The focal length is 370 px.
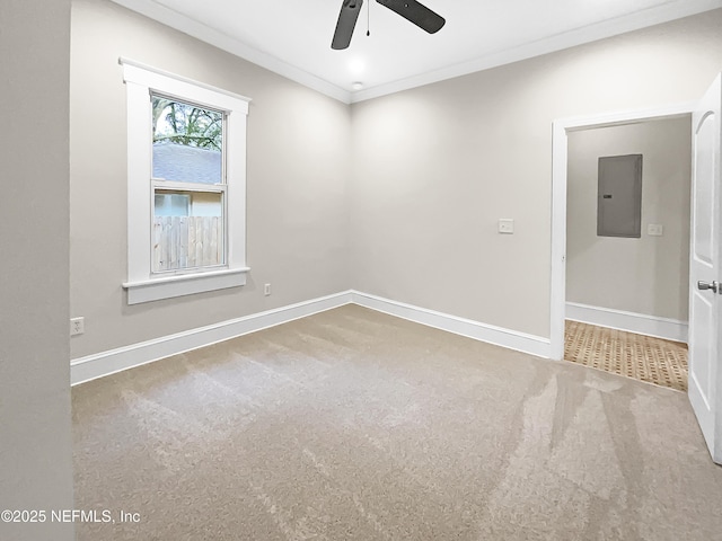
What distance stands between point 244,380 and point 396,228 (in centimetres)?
254

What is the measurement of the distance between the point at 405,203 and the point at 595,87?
6.80ft

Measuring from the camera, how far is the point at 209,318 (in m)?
3.53

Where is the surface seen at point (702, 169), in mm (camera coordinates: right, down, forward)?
(2105, -623, 2293)

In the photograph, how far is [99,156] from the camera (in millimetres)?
2697

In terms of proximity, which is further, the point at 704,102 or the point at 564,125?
the point at 564,125

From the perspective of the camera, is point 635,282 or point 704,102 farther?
point 635,282

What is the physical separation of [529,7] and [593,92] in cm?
86

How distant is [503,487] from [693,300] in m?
1.94

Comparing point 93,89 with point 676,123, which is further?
point 676,123

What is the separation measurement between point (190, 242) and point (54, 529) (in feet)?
9.31

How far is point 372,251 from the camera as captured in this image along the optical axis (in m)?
4.80

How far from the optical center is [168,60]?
304 centimetres

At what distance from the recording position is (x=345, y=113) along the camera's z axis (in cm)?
482

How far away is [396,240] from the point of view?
4535 mm

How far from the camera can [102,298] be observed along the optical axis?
9.12 ft

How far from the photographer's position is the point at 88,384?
2.66 meters

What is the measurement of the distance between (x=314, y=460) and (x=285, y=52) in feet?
11.9

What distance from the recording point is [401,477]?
178cm

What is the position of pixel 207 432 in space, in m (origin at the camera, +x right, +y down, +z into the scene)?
(-0.88, 0.93, 2.13)

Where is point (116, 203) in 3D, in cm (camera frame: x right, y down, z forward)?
(-185, -51, 281)

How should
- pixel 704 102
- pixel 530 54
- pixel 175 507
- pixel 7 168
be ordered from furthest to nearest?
pixel 530 54 → pixel 704 102 → pixel 175 507 → pixel 7 168

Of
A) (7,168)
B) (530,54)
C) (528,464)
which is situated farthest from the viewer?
(530,54)
